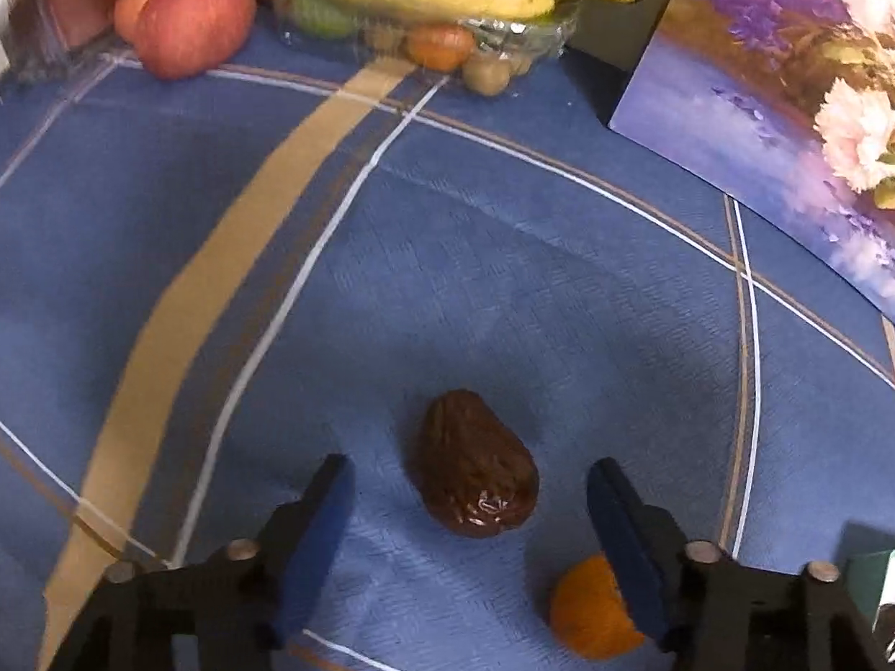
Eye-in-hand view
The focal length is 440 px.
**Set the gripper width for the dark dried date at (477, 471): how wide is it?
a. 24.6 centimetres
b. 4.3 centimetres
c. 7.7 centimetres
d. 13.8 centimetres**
b

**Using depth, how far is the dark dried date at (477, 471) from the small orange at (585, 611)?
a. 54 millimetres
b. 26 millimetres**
a

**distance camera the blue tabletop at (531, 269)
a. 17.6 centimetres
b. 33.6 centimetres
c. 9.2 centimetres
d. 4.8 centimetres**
a

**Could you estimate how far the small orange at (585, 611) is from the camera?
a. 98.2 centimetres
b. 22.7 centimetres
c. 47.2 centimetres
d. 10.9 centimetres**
d

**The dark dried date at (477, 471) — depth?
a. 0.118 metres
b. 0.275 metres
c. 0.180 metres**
a

